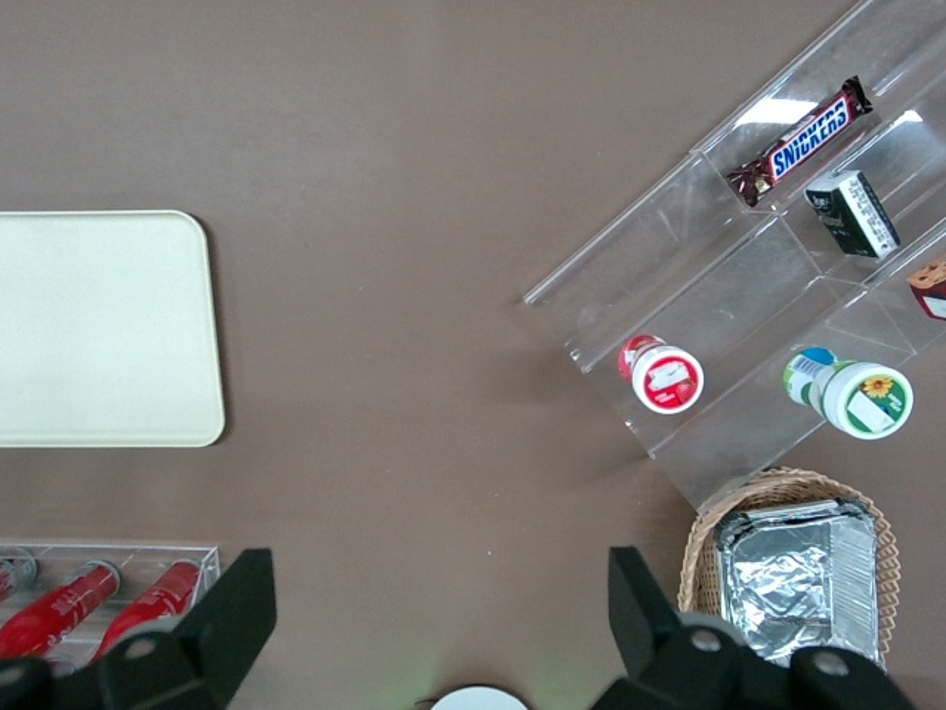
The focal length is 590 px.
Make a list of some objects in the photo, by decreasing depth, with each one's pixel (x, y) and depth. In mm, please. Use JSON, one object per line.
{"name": "wicker basket", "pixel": [699, 589], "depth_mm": 637}
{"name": "clear plastic tray", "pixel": [741, 289], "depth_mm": 604}
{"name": "white red container", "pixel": [667, 379], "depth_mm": 426}

